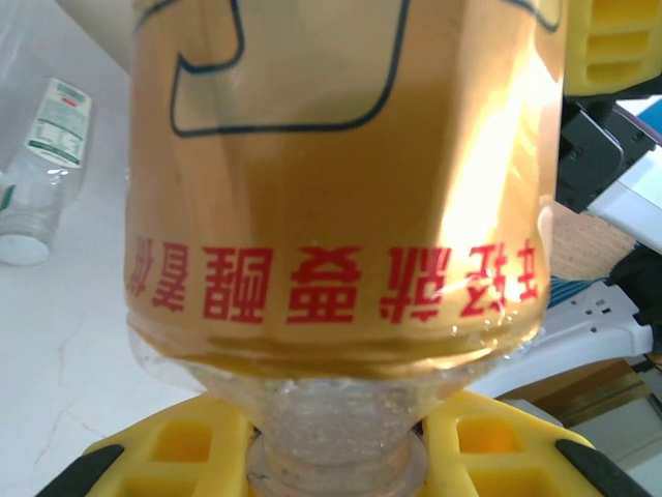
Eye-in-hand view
Tell me how far into the scene point (x=110, y=42) sits, measured from the camera.
It's roughly 66.4 centimeters from the lens.

Which sits in front relative to the camera, point (x=238, y=415) or point (x=396, y=193)?
That's point (x=396, y=193).

Okay, point (x=115, y=315) versus point (x=70, y=356): which one's closer to the camera?
It's point (x=70, y=356).

What's the z-distance of point (x=82, y=229) from the camera?
Approximately 39.7 centimeters.

Taking depth into account, what's the distance between point (x=599, y=332) and point (x=110, y=42)?
Somewhere around 80.0 centimeters.

Check whether the distance from the camera to point (x=599, y=332) exceeds 50 centimeters.
nope

How far is point (x=238, y=415) to point (x=70, y=356)?
It comes to 31.5 centimeters.

